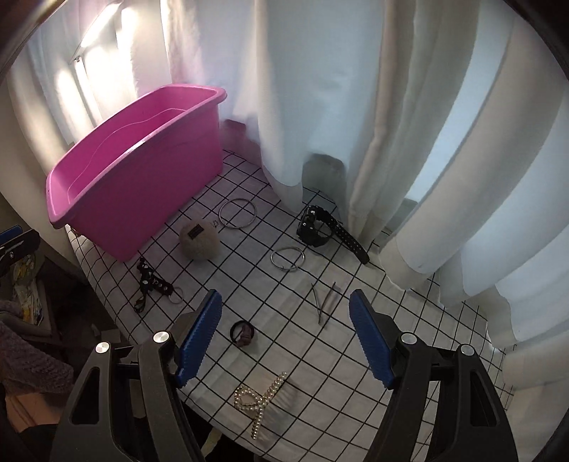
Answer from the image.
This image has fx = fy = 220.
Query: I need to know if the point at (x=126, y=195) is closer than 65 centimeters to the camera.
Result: Yes.
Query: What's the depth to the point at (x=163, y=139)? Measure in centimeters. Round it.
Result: I'd estimate 26 centimeters.
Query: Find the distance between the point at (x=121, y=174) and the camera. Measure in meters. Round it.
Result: Around 0.24 meters.
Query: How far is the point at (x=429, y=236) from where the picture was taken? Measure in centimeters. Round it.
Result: I'd estimate 23 centimeters.
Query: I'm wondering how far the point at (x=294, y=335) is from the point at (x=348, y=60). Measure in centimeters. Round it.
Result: The distance is about 39 centimeters.
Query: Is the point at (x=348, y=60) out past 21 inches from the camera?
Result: No.
